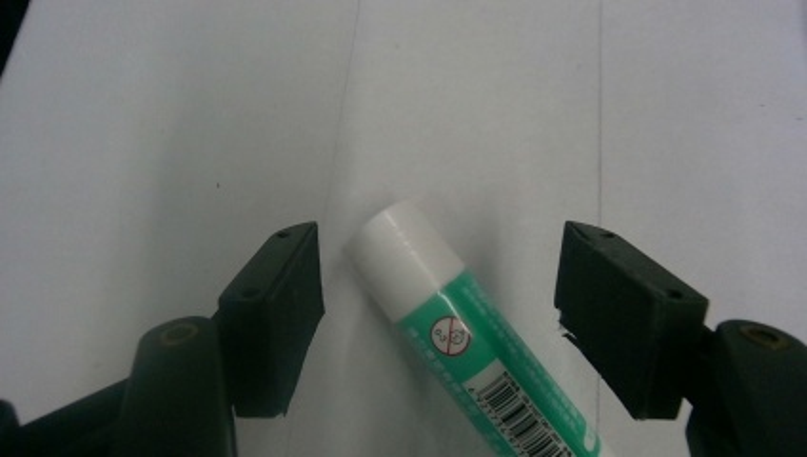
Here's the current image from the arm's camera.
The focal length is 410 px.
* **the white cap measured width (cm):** 2.3
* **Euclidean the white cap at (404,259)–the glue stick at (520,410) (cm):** 4.6
